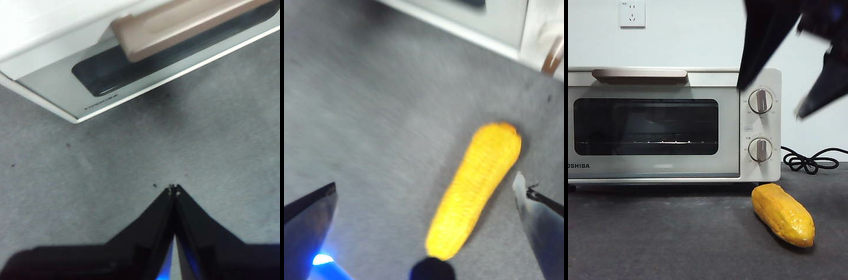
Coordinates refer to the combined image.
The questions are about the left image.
Input: Should the end effector go left or right so it's aligned with the door lettering at (101, 101)?
Output: left
Input: Homework: given the wrist camera view, must the robot's hand move up or down to point directly at the handle at (187, 26)?
Output: up
Input: How far in front of the tool tip does the door lettering at (101, 101) sit along the gripper's axis, ignoring sideways offset?
Output: approximately 0.184 m
Input: Compute the lateral displacement of the handle at (187, 26) from the center of the fingertips.
Output: 0.008 m right
